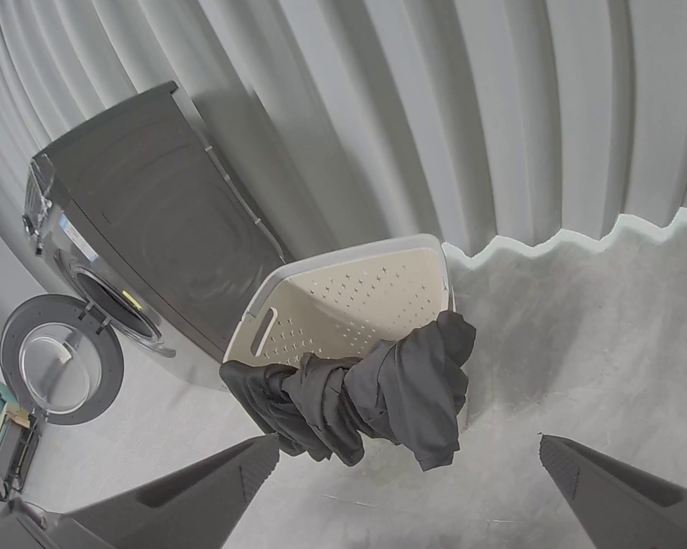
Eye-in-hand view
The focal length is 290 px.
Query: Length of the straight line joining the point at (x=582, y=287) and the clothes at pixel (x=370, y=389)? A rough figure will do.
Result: 68 cm
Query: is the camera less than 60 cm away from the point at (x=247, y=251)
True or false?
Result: false
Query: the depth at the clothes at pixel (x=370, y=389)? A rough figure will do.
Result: 31 cm
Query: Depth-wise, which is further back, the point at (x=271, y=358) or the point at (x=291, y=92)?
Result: the point at (x=291, y=92)
